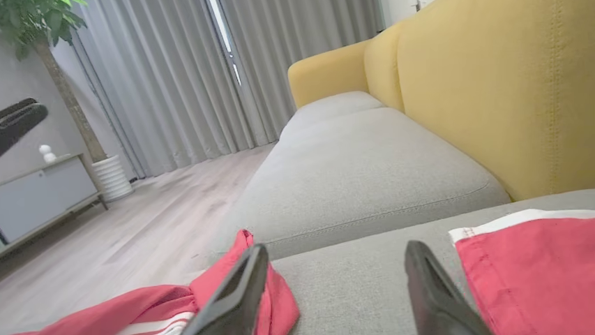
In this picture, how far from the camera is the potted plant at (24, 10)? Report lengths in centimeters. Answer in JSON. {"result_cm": 281.1}
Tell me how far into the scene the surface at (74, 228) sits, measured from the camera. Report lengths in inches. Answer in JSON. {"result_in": 105.2}
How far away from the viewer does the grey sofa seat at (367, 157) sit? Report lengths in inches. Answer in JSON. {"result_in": 29.7}
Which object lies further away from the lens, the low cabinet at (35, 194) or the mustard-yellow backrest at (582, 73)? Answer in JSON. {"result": "low cabinet"}
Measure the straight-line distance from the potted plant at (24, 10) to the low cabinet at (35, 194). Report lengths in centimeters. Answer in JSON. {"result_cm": 141.2}
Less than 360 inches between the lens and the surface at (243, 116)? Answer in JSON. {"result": true}
